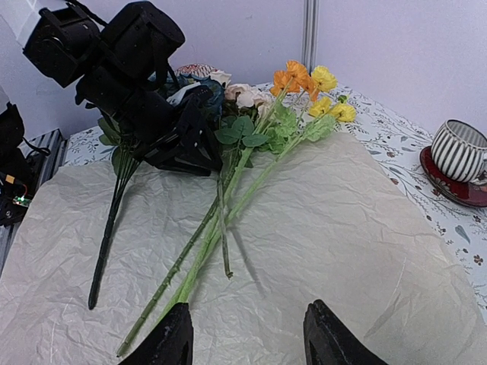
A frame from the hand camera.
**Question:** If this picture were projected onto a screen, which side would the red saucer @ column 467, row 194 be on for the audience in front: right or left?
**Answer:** Right

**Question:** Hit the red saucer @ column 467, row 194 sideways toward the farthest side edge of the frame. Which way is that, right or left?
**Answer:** Left

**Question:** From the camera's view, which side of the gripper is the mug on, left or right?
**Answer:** Right

